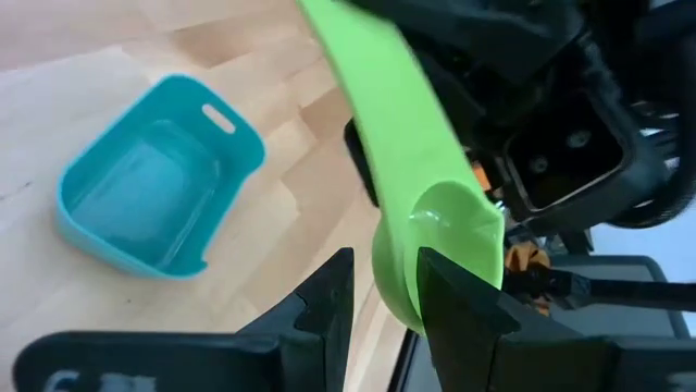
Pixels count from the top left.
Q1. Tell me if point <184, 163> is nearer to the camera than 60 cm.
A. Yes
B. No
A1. A.

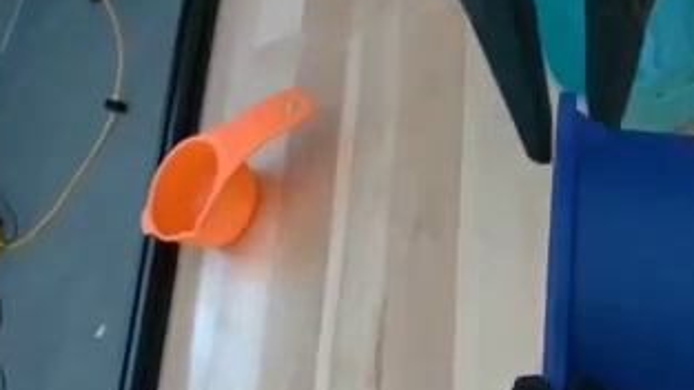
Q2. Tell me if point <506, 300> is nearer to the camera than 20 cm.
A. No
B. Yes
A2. A.

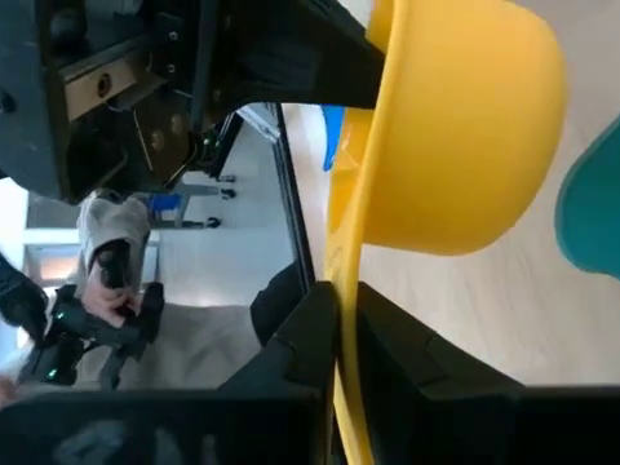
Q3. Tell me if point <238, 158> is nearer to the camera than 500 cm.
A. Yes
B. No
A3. A.

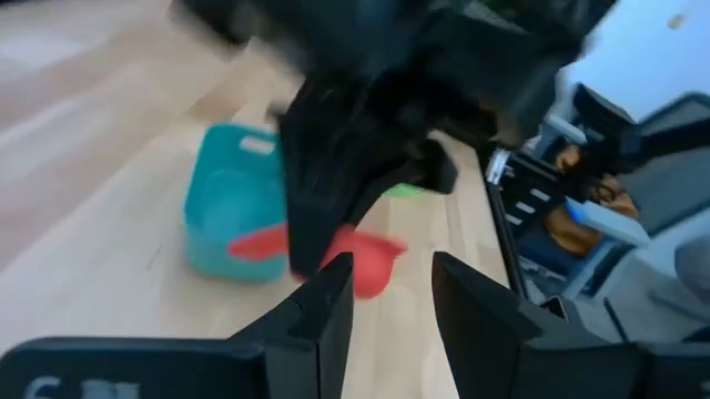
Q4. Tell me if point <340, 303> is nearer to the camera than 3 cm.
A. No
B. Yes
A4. A.

